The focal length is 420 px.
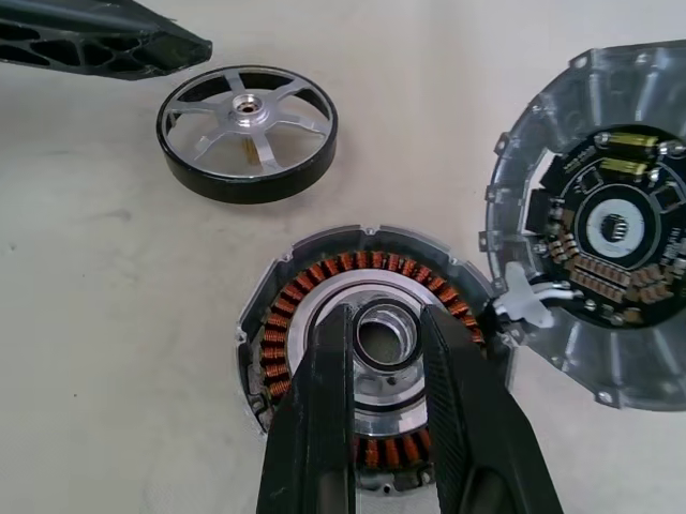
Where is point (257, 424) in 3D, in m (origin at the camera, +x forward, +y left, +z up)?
(0.124, 0.023, -0.049)

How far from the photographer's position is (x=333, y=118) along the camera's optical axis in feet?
0.656

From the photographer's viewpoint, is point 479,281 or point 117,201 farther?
point 117,201

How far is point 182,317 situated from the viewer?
16.3 centimetres

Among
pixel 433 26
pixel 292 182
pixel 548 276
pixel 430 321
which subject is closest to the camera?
pixel 430 321

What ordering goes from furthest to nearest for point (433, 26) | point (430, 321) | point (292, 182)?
1. point (433, 26)
2. point (292, 182)
3. point (430, 321)

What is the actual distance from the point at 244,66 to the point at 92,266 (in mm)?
122

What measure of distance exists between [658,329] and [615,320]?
0.034 ft

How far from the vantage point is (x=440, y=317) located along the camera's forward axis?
8.9cm

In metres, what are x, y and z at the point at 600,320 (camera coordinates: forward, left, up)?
(0.112, -0.070, -0.017)

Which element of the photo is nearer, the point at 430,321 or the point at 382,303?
the point at 430,321

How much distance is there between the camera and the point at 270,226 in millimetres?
191

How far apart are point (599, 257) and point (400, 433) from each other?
2.91 inches

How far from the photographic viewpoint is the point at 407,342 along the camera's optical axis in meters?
0.138

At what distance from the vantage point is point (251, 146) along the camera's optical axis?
19.7 cm

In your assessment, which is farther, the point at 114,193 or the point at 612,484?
the point at 114,193

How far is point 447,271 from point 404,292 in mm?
20

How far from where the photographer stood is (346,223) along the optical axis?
19.6 cm

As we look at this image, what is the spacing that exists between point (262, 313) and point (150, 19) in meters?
0.101

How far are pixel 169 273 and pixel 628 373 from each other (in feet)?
0.520

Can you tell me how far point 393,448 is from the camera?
12.2 cm

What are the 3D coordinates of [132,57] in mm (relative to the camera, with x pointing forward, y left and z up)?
(141, 69, 67)

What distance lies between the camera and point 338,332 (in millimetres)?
85
